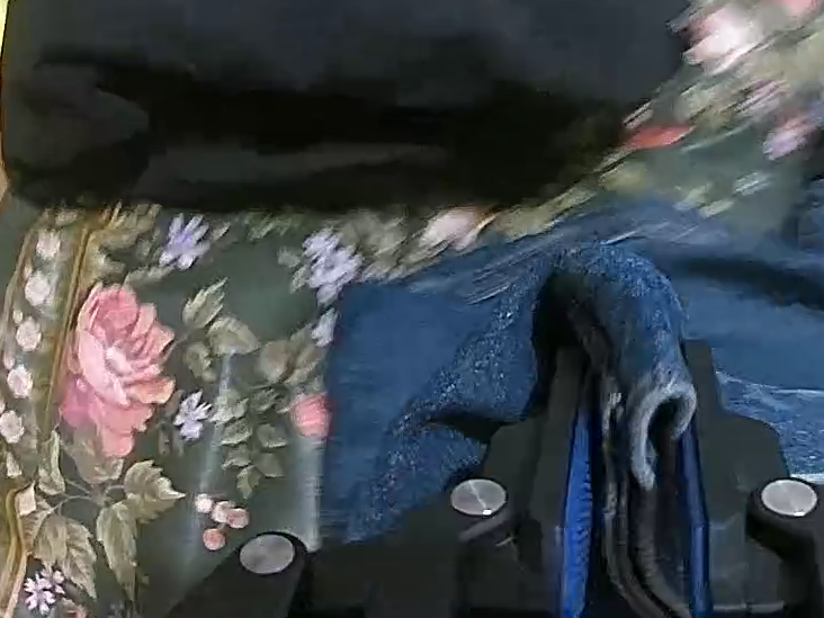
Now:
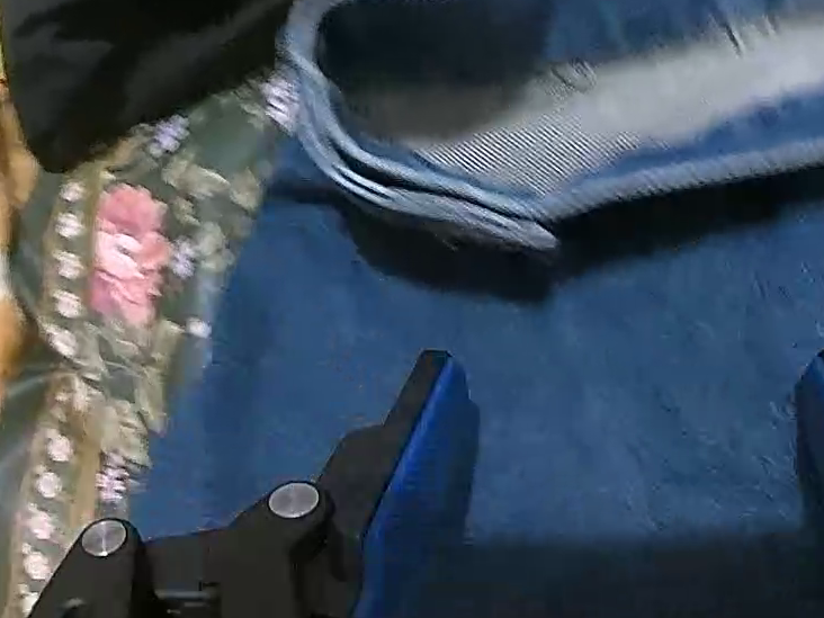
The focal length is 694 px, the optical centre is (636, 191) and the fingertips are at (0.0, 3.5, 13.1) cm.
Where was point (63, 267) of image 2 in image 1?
[22, 335]
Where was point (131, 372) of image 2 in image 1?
[96, 500]
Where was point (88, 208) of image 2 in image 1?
[65, 279]
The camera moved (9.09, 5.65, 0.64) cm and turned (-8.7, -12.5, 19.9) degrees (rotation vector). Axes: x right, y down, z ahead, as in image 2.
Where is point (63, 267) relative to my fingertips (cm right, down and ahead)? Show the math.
Same point in image 1: (22, 335)
Lens distortion: too large to triangulate
Estimated depth ≈ 22.1 cm
Right of the camera ≈ -24.7 cm
Down from the camera ≈ 3.3 cm
Offset = (right, down, depth) − fingertips = (-24.7, 3.3, 22.1) − (0.0, 3.5, 13.1) = (-24.7, -0.2, 9.0) cm
If I closed now, would that point be between the fingertips? no
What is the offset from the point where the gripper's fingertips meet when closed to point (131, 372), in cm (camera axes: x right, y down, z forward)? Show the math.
Same point in image 1: (96, 500)
Lens distortion: too large to triangulate
Estimated depth ≈ 20.5 cm
Right of the camera ≈ -19.2 cm
Down from the camera ≈ 6.9 cm
Offset = (right, down, depth) − fingertips = (-19.2, 6.9, 20.5) − (0.0, 3.5, 13.1) = (-19.2, 3.4, 7.4) cm
If I closed now, would that point be between the fingertips? no
